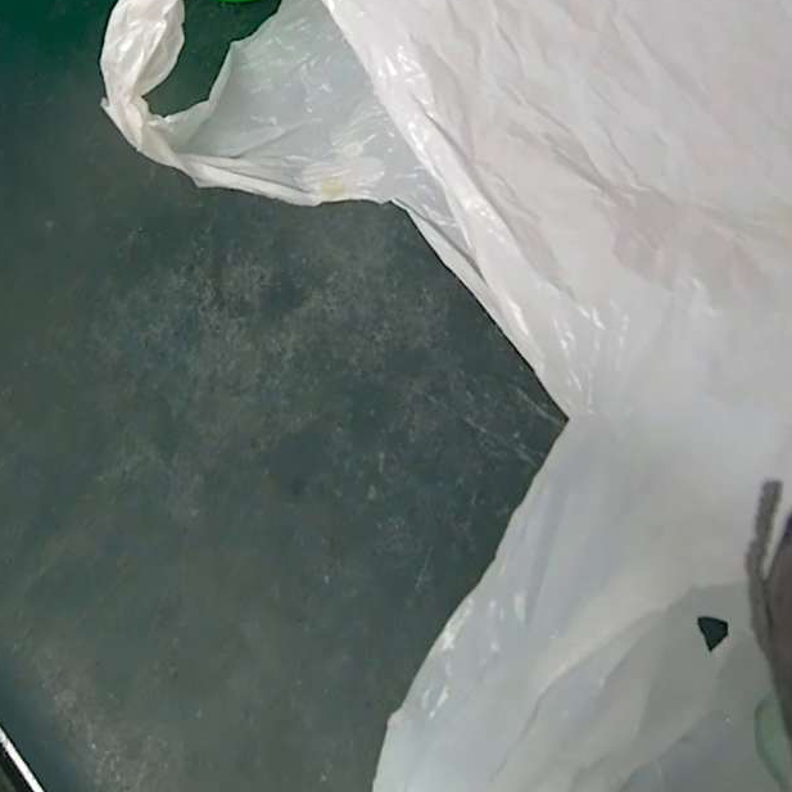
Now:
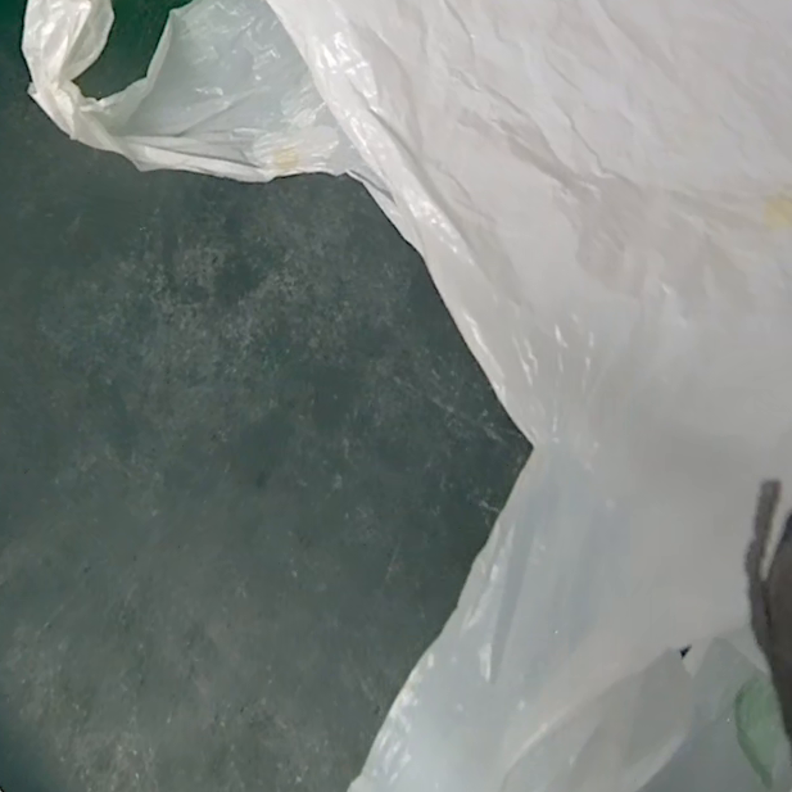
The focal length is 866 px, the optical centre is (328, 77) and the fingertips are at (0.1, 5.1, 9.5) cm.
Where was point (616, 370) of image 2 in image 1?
[648, 350]
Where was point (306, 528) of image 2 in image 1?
[339, 536]
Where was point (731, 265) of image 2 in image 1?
[756, 269]
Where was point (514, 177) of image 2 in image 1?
[557, 182]
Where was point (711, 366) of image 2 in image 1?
[736, 351]
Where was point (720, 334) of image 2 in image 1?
[745, 325]
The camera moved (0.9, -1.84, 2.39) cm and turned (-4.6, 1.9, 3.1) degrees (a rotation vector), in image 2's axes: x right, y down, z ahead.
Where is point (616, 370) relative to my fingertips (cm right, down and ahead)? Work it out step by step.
Match in image 1: (648, 350)
Lens distortion: small
With the camera's turn undone = (648, 350) rotated by (4.6, -1.9, -3.1) degrees = (621, 256)
Shift in y = 256 − 370 = -114 px
Pixels from centre = 256 − 77 = 179 px
Depth = (focal length × move down − pixels from centre × move ahead) / shift = (866 × (-1.84) − 179 × 2.39) / (-114) = (-1593.44 − 427.81) / (-114) = -2021.25 / (-114) = 17.7 cm
Right of the camera ≈ 5.9 cm
Down from the camera ≈ 5.6 cm
Offset = (right, down, depth) − fingertips = (5.9, 5.6, 17.7) − (0.1, 5.1, 9.5) = (5.8, 0.5, 8.2) cm
Is that point where the fingertips would close? no
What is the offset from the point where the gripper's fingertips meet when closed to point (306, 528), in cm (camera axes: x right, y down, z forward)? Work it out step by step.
Match in image 1: (339, 536)
Lens distortion: small
With the camera's turn undone = (339, 536) rotated by (4.6, -1.9, -3.1) degrees = (332, 450)
Shift in y = 450 − 528 = -78 px
Pixels from centre = 450 − 77 = 373 px
Depth = (focal length × move down − pixels from centre × move ahead) / shift = (866 × (-1.84) − 373 × 2.39) / (-78) = (-1593.44 − 891.47) / (-78) = -2484.91 / (-78) = 31.9 cm
Right of the camera ≈ -0.9 cm
Down from the camera ≈ 15.5 cm
Offset = (right, down, depth) − fingertips = (-0.9, 15.5, 31.9) − (0.1, 5.1, 9.5) = (-1.0, 10.4, 22.4) cm
Is that point where the fingertips would close? no
